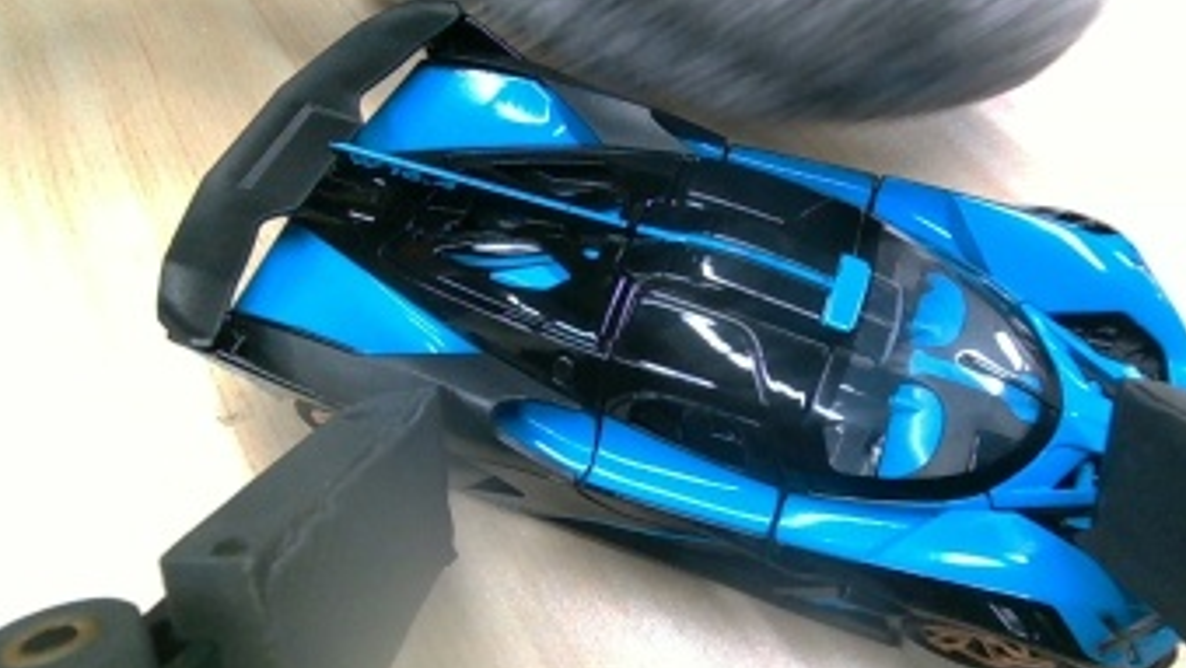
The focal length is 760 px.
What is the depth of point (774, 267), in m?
0.095
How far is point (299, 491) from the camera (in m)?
0.064
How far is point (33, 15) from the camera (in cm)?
16.9
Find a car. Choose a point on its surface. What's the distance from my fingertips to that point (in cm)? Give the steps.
Where the fingertips would meet: at (762, 418), depth ≈ 11.2 cm
Car: at (778, 358), depth ≈ 9.2 cm
Ahead = object depth - fingertip depth = 9.2 - 11.2 = -2.0 cm
Right of the fingertips ≈ 0.0 cm
Down from the fingertips ≈ -0.8 cm
Distance = √(ahead² + right² + down²) = √((-2.0)² + 0.0² + (-0.8)²) = 2.2 cm
